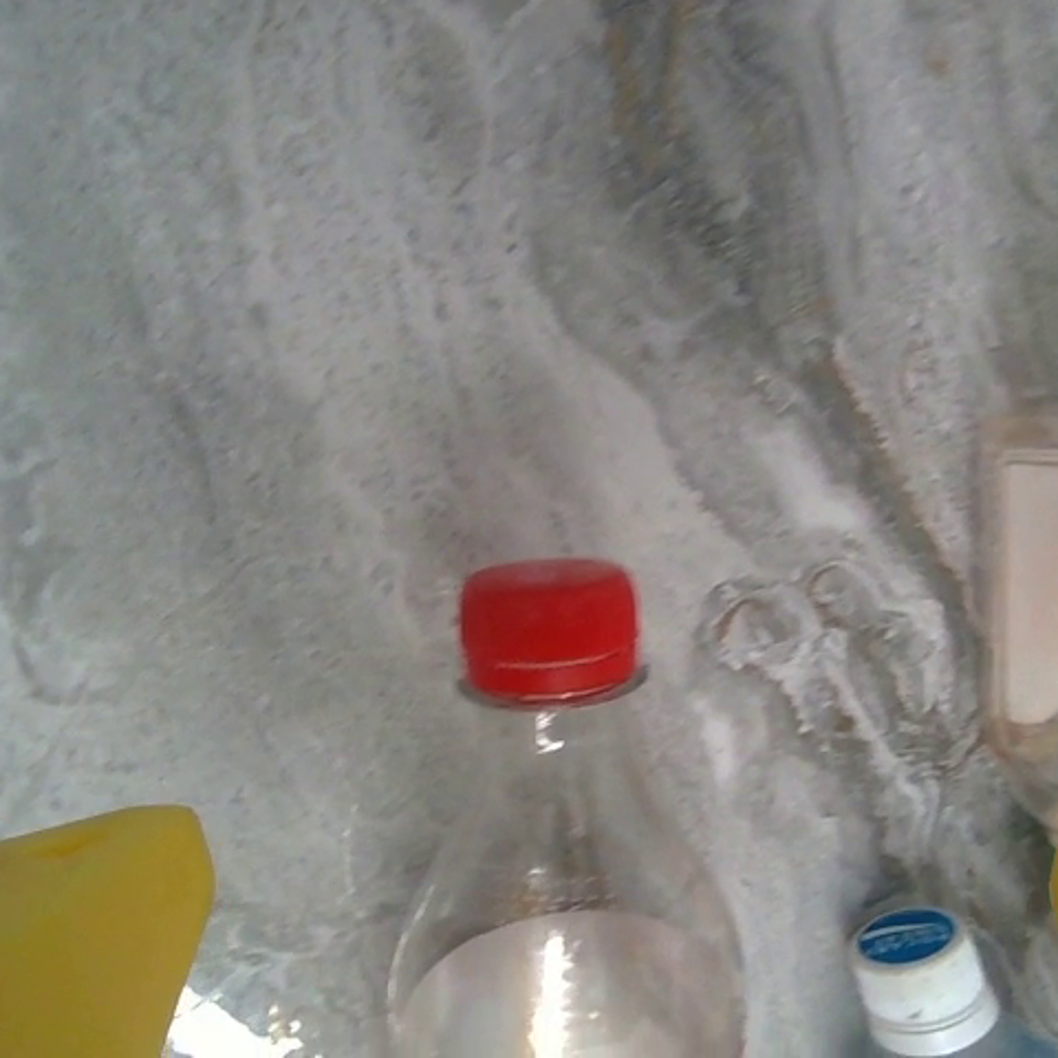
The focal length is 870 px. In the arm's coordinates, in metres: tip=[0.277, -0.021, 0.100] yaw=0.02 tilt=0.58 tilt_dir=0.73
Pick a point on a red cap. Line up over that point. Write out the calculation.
Red cap: pixel (549, 629)
Spot straight below the gripper: (434, 676)
Gap right in the picture ≈ 0.007 m
Gap up in the picture ≈ 0.017 m
Picture right, in the arm's axes = (cos(yaw), sin(yaw)) = (cos(0.02), sin(0.02)) = (1.000, 0.020)
Picture up, in the arm's axes = (-sin(yaw), cos(yaw)) = (-0.020, 1.000)
Move = gap right × picture right + gap up × picture up = 0.007 × (1.000, 0.020) + 0.017 × (-0.020, 1.000) = (0.007, 0.017) m
Target = tip + move = (0.277, -0.021) + (0.007, 0.017) = (0.284, -0.004) m
Distance to move = √(0.007² + 0.017²) = 0.018 m
Lined up before the move (within 0.02 m)? 0.018 < 0.02, so yes
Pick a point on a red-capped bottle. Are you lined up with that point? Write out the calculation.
Red-capped bottle: pixel (613, 979)
Spot straight below the gripper: (434, 676)
Gap right in the picture ≈ 0.023 m
Gap up in the picture ≈ -0.050 m
Picture right, in the arm's axes = (cos(yaw), sin(yaw)) = (cos(0.02), sin(0.02)) = (1.000, 0.020)
Picture up, in the arm's axes = (-sin(yaw), cos(yaw)) = (-0.020, 1.000)
Move = gap right × picture right + gap up × picture up = 0.023 × (1.000, 0.020) + (-0.050) × (-0.020, 1.000) = (0.024, -0.050) m
Target = tip + move = (0.277, -0.021) + (0.024, -0.050) = (0.301, -0.071) m
Distance to move = √(0.024² + (-0.050)²) = 0.055 m
Lined up (within 0.02 m)? 0.055 ≥ 0.02, so no
